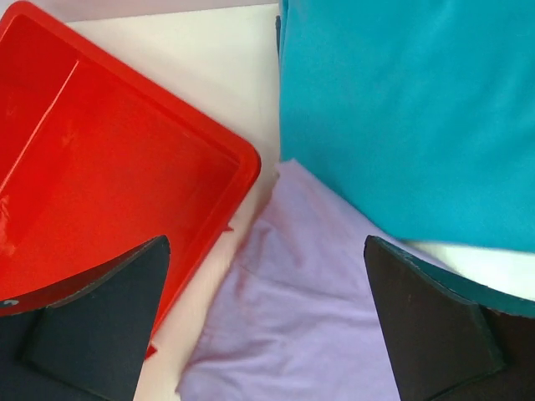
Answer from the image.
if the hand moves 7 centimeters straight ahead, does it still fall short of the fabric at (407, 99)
yes
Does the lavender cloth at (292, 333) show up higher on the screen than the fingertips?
no
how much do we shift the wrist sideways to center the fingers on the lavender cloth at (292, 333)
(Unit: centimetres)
2.4 centimeters to the right
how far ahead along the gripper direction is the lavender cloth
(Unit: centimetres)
2.0 centimeters
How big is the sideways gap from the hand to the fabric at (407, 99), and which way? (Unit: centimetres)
9.0 centimeters to the right
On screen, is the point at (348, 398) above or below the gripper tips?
below
